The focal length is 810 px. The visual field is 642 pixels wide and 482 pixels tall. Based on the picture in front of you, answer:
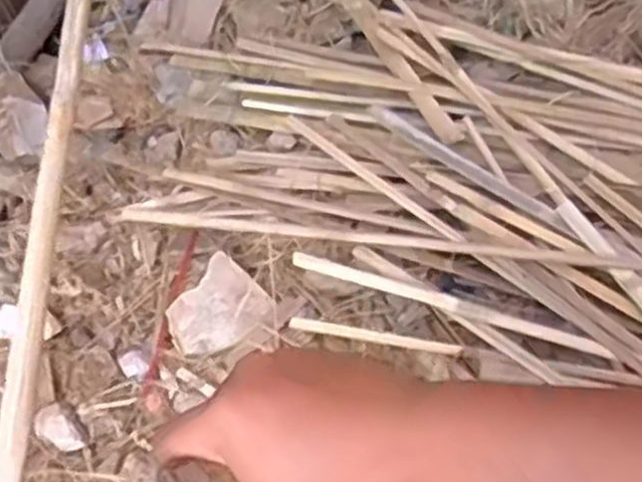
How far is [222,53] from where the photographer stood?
1071mm

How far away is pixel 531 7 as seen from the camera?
1088 millimetres

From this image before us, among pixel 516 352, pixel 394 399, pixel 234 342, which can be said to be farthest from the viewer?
pixel 234 342

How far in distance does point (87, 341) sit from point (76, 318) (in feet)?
0.103

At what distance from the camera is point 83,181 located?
99.9cm

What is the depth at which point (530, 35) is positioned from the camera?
1.064 metres

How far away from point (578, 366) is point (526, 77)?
1.319 feet

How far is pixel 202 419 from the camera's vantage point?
1.192 ft

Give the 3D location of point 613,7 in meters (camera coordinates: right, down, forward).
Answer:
(0.418, -0.333, 1.137)

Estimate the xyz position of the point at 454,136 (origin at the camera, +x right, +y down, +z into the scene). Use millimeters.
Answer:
(158, -123, 947)

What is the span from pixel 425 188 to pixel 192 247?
0.906ft

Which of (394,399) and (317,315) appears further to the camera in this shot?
(317,315)

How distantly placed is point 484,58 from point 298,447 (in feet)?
2.620

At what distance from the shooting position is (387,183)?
912 millimetres

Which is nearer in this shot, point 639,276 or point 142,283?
point 639,276

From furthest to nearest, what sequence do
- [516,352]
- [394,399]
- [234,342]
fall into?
1. [234,342]
2. [516,352]
3. [394,399]

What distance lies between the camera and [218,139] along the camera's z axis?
1015 mm

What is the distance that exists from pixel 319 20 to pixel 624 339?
2.053 feet

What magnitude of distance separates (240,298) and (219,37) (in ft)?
1.402

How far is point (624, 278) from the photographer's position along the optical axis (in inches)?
32.14

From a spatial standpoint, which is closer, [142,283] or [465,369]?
[465,369]

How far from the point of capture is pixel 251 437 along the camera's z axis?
0.356m

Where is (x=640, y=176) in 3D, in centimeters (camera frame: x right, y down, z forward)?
(37.4, -7.6, 92.3)
